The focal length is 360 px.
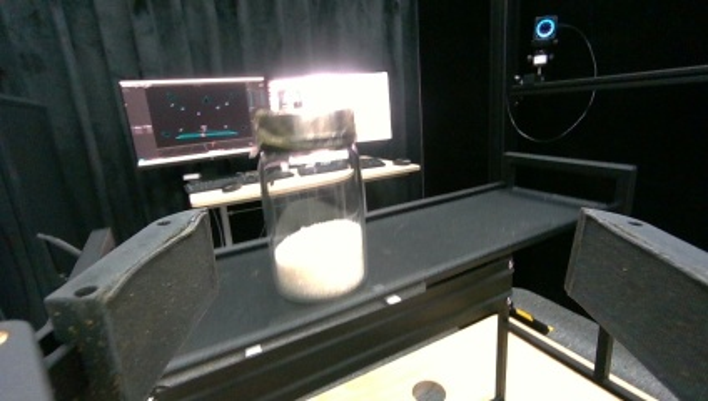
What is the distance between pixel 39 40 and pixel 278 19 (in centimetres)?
111.3

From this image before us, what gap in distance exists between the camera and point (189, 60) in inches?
74.36

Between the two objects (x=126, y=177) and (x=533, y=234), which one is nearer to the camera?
(x=533, y=234)

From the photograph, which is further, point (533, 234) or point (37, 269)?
point (37, 269)

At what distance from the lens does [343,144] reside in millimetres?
190

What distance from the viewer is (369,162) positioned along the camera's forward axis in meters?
1.96

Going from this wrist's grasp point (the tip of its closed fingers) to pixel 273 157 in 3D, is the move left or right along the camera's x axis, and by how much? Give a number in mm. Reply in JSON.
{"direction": "left", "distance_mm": 51}

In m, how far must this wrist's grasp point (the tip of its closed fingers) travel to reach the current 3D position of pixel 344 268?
0.09

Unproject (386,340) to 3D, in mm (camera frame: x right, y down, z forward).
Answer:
(28, 120, 313)

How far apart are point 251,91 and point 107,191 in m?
0.88

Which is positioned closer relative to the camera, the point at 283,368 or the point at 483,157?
the point at 283,368

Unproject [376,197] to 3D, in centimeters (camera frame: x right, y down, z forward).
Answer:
(14.7, -2.0, 236.2)

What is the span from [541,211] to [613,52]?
1.16 meters

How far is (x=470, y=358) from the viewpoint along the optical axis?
0.58 m

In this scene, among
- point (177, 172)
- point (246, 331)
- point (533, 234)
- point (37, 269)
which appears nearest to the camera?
point (246, 331)

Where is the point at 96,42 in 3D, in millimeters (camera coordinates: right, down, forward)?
(-1220, -750, 1701)

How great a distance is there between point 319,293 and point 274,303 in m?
0.03

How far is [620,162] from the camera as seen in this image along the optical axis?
3.695 ft

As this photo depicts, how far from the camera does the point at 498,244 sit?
0.25m

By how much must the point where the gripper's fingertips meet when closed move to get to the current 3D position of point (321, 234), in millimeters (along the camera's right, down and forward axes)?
(-27, 10, 76)

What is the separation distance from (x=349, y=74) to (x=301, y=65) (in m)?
0.34

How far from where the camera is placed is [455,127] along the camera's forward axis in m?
1.57

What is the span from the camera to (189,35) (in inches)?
73.74

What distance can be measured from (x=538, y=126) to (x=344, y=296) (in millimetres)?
1398

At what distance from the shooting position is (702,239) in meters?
0.98

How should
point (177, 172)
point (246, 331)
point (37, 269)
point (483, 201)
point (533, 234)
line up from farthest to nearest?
1. point (177, 172)
2. point (37, 269)
3. point (483, 201)
4. point (533, 234)
5. point (246, 331)

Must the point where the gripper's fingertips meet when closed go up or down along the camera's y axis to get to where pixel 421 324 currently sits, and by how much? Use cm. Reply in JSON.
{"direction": "down", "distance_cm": 10.6}
